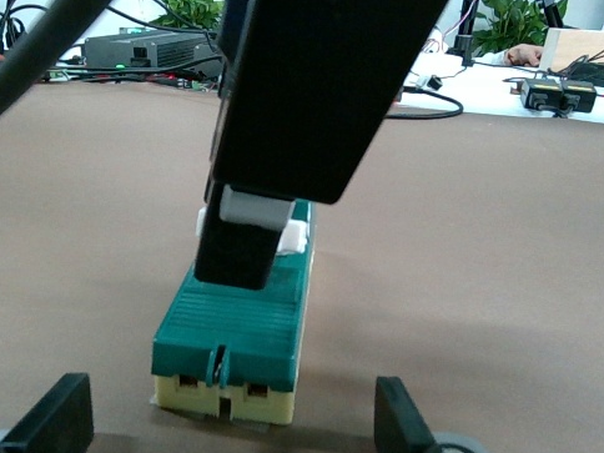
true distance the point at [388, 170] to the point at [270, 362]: 0.28 m
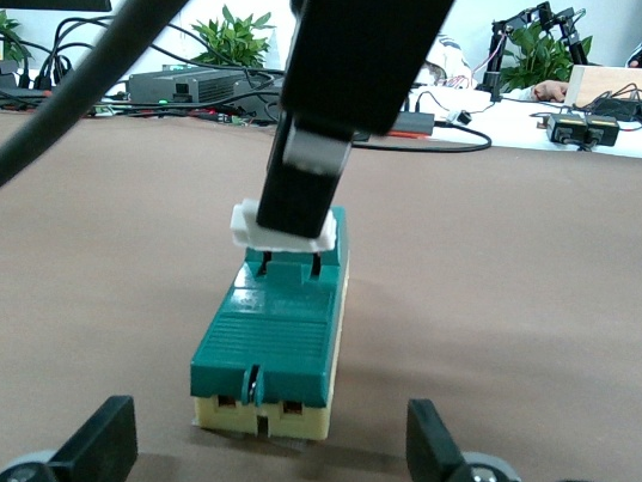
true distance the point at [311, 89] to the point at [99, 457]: 0.11 m
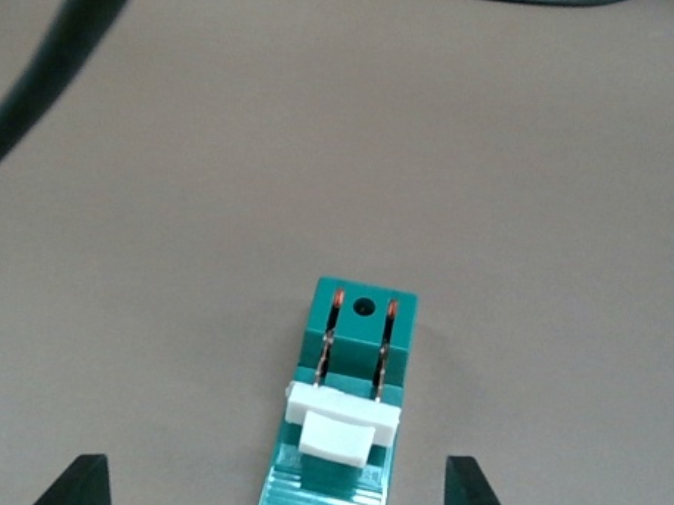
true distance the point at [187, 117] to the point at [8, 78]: 0.13 m
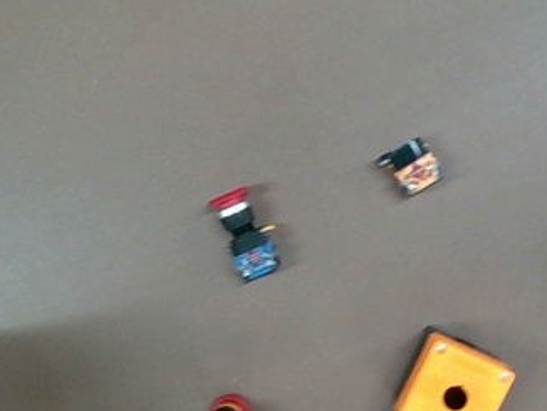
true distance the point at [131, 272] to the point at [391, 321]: 0.24 m
